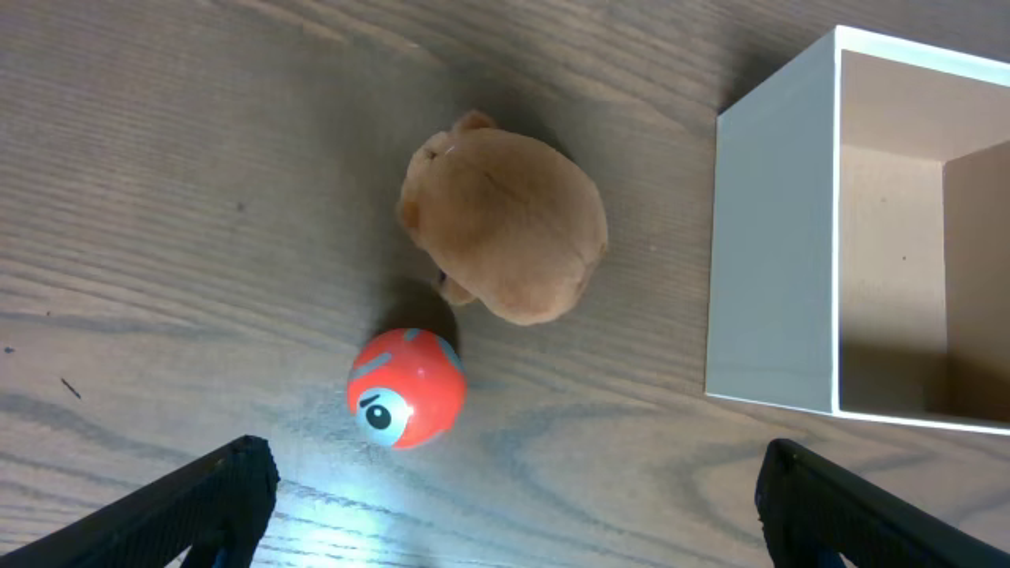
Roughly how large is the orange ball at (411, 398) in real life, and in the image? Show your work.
Real span ≈ 5.5 cm
Edges: (377, 336), (433, 437)
Span in the image = √((433 − 377)² + (437 − 336)²) = 115 px
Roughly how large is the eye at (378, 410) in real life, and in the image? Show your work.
Real span ≈ 2.5 cm
Edges: (362, 394), (401, 433)
Span in the image = √((401 − 362)² + (433 − 394)²) = 55 px
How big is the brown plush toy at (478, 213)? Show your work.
Real span ≈ 10.2 cm
Edges: (405, 178), (593, 269)
Span in the image = √((593 − 405)² + (269 − 178)²) = 209 px
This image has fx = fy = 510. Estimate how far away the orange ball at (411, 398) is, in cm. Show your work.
Distance from the camera = focal length × real span ÷ span in the image = 510 × 5.5 ÷ 115 = 24.4 cm
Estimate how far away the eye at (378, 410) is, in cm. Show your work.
Distance from the camera = focal length × real span ÷ span in the image = 510 × 2.5 ÷ 55 = 23.2 cm
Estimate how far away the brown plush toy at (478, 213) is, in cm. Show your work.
Distance from the camera = focal length × real span ÷ span in the image = 510 × 10.2 ÷ 209 = 24.9 cm
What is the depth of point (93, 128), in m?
0.28
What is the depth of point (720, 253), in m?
0.32
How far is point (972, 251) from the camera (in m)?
0.34
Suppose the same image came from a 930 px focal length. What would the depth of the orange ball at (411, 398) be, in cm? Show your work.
Distance from the camera = focal length × real span ÷ span in the image = 930 × 5.5 ÷ 115 = 44.5 cm
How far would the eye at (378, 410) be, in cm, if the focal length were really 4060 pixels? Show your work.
Distance from the camera = focal length × real span ÷ span in the image = 4060 × 2.5 ÷ 55 = 184.5 cm
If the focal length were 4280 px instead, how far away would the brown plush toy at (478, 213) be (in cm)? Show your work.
Distance from the camera = focal length × real span ÷ span in the image = 4280 × 10.2 ÷ 209 = 208.9 cm
